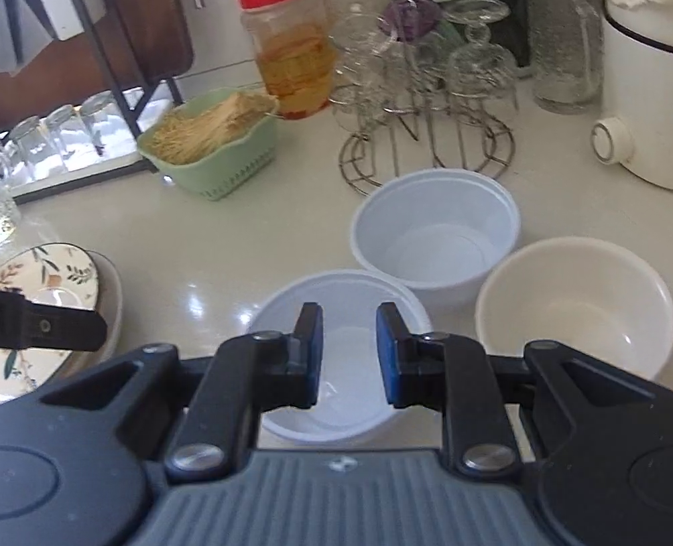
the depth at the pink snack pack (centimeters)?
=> This photo doesn't show any pink snack pack.
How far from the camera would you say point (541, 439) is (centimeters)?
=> 7.7 cm
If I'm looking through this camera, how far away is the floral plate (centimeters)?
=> 41.1 cm
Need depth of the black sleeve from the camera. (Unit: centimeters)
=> The camera can't see the black sleeve from here.
